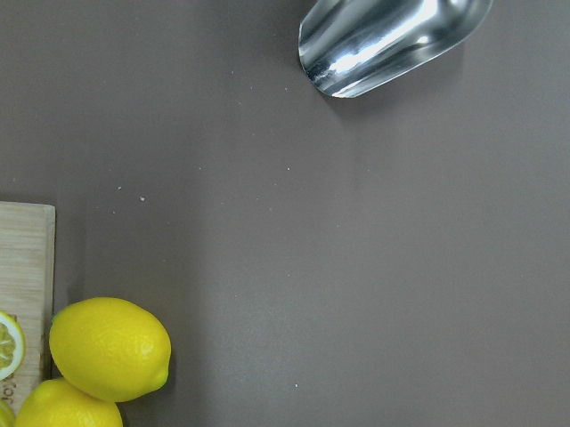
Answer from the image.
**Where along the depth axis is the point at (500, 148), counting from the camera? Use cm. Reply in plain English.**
Its depth is about 33.9 centimeters.

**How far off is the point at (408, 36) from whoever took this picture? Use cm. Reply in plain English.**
Roughly 30.4 centimeters from the viewpoint.

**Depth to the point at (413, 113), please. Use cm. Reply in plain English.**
Looks like 33.4 centimeters.

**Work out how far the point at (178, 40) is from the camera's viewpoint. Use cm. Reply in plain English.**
The point at (178, 40) sits about 32.1 centimeters away.

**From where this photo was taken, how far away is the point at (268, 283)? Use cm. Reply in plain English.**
I'd estimate 33.8 centimeters.

